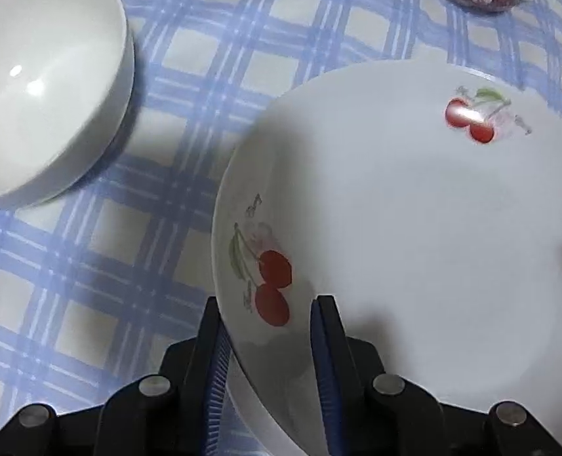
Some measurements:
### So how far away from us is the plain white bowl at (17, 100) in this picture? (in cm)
Close to 20.4 cm.

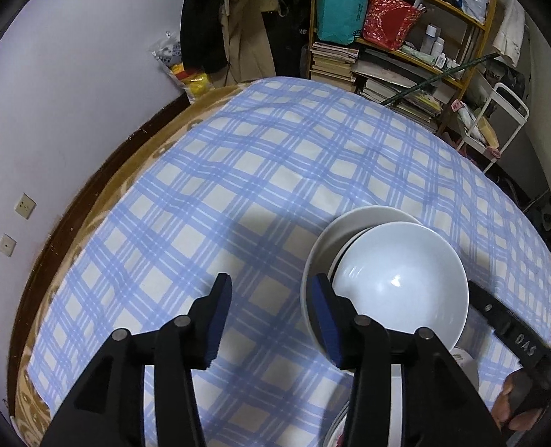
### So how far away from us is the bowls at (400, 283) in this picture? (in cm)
Close to 15.0 cm.

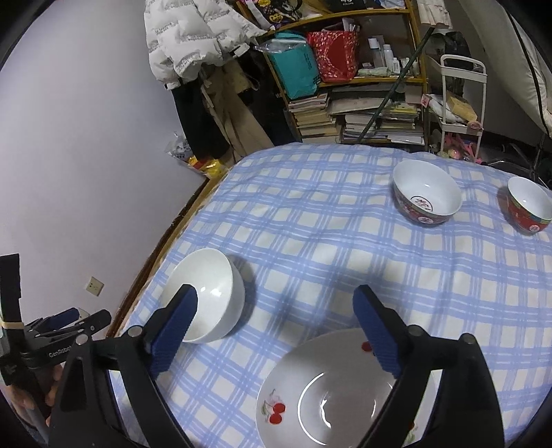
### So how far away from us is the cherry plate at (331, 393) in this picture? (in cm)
Close to 17.8 cm.

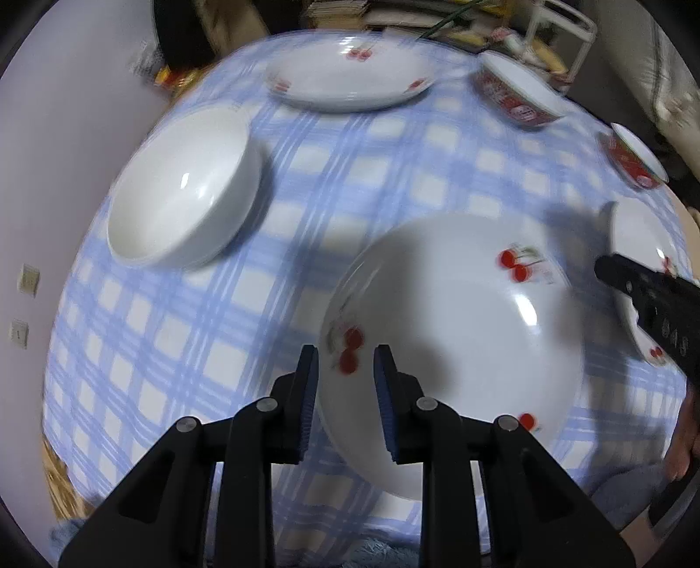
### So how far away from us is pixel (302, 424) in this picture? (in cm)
Close to 7.3 cm.

